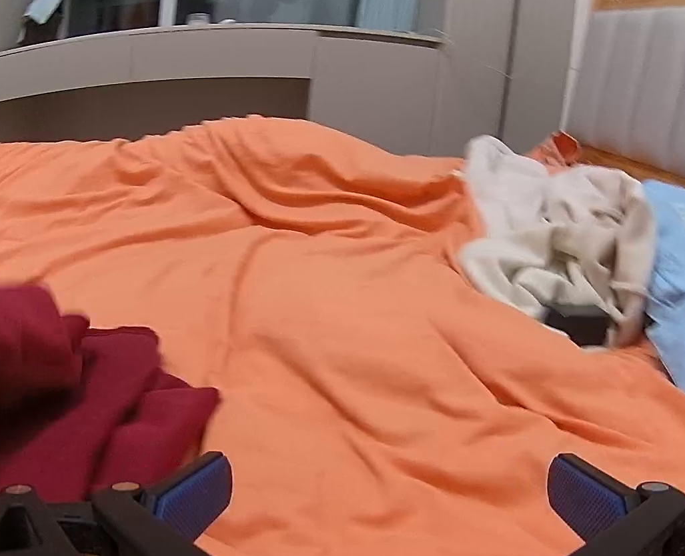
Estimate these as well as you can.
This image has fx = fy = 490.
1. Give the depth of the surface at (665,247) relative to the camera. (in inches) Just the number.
19.6
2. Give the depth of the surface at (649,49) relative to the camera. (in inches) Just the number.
38.7
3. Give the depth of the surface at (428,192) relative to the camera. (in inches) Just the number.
31.3
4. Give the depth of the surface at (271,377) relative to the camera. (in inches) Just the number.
16.3
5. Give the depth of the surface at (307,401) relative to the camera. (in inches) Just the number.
15.2
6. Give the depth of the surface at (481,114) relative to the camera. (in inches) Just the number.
72.1
